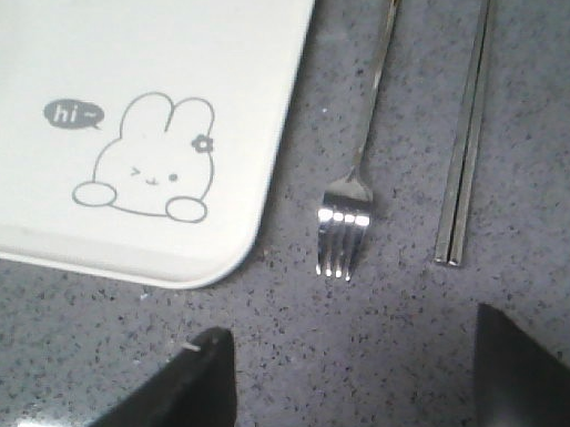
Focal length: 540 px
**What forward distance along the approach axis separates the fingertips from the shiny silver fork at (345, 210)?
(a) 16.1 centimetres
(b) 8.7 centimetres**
a

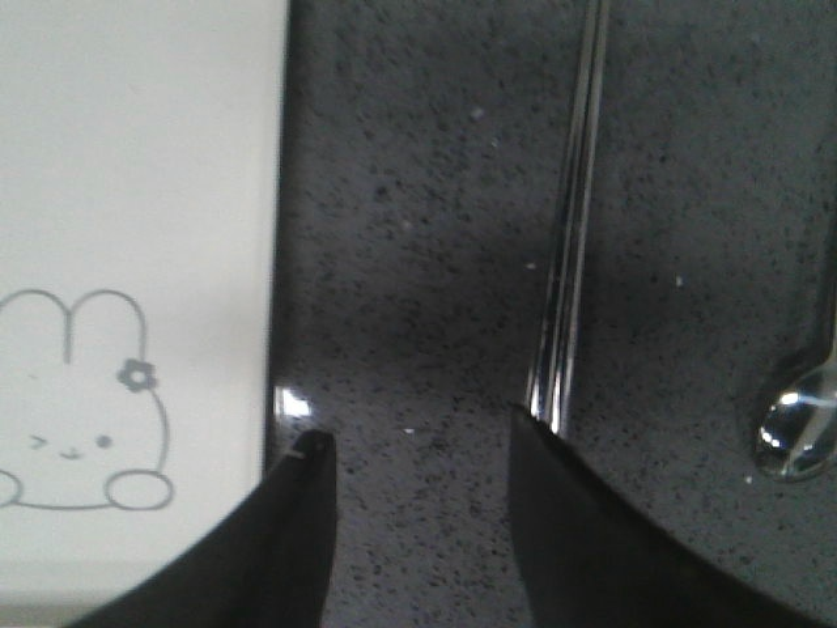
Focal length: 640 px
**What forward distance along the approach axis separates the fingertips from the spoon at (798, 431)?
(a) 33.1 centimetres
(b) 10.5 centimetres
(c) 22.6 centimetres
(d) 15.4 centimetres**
b

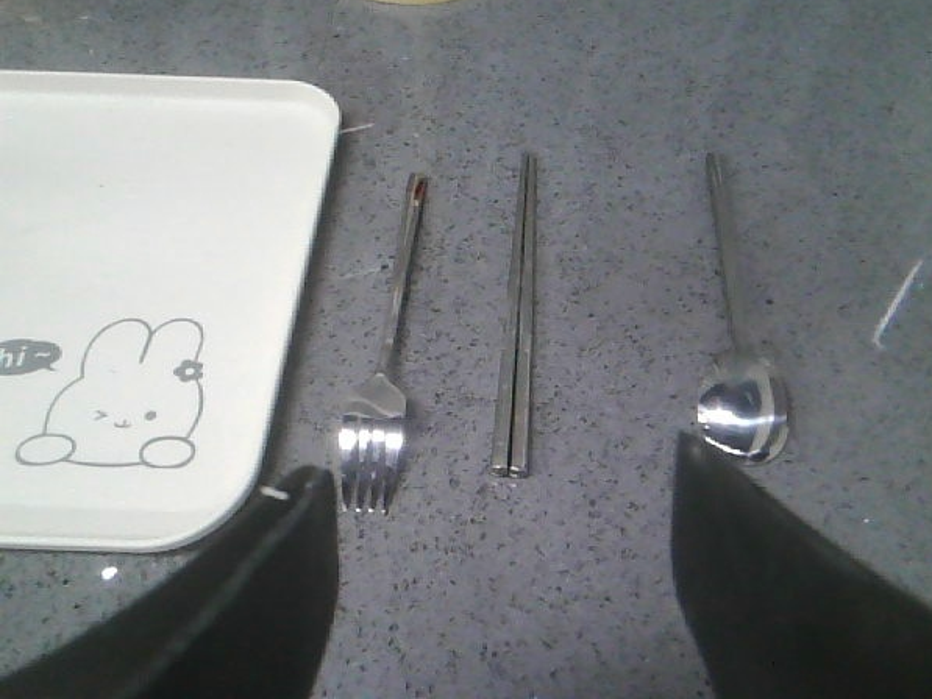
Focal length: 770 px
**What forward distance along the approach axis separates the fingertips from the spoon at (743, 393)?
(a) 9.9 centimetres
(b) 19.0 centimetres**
b

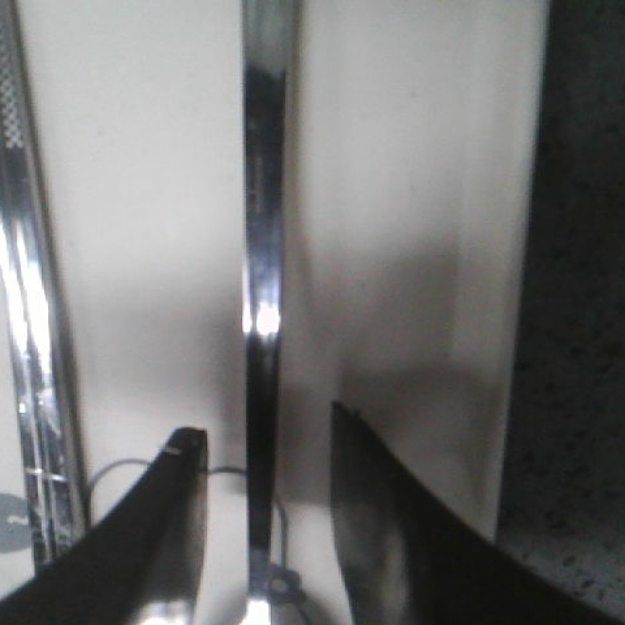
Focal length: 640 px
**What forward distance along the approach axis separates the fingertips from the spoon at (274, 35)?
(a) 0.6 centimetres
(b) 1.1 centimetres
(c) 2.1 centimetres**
c

